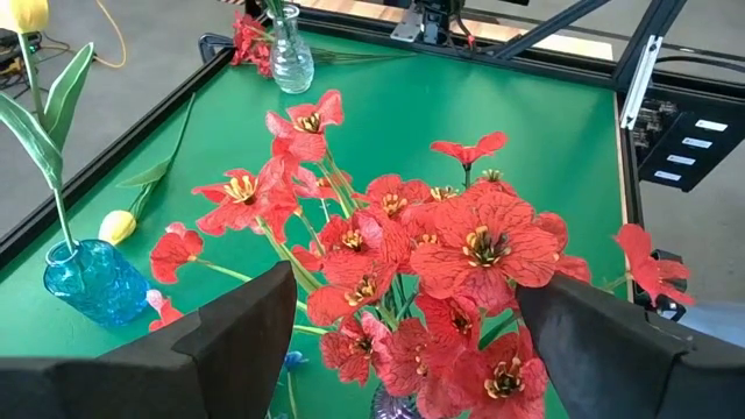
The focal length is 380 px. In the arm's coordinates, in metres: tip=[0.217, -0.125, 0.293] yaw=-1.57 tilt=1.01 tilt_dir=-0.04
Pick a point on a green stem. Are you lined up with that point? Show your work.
Green stem: pixel (25, 45)
Spot straight below the gripper: (410, 278)
Error right in the picture ≈ -0.242 m
Error up in the picture ≈ 0.188 m
Picture right, in the arm's axes = (cos(yaw), sin(yaw)) = (cos(-1.57), sin(-1.57)) = (0.001, -1.000)
Picture up, in the arm's axes = (-sin(yaw), cos(yaw)) = (1.000, 0.001)
Move = error right × picture right + error up × picture up = -0.242 × (0.001, -1.000) + 0.188 × (1.000, 0.001) = (0.188, 0.242) m
Target = tip + move = (0.217, -0.125) + (0.188, 0.242) = (0.405, 0.117) m
Length of the move = √(0.188² + 0.242²) = 0.306 m
Lined up (within 0.02 m)? 0.306 ≥ 0.02, so no
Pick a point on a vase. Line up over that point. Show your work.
Vase: pixel (91, 278)
Spot straight below the gripper: (410, 278)
Error right in the picture ≈ -0.265 m
Error up in the picture ≈ 0.114 m
Picture right, in the arm's axes = (cos(yaw), sin(yaw)) = (cos(-1.57), sin(-1.57)) = (0.001, -1.000)
Picture up, in the arm's axes = (-sin(yaw), cos(yaw)) = (1.000, 0.001)
Move = error right × picture right + error up × picture up = -0.265 × (0.001, -1.000) + 0.114 × (1.000, 0.001) = (0.114, 0.265) m
Target = tip + move = (0.217, -0.125) + (0.114, 0.265) = (0.331, 0.140) m
Length of the move = √(0.114² + 0.265²) = 0.288 m
Lined up before the move (within 0.02 m)? 0.288 ≥ 0.02, so no
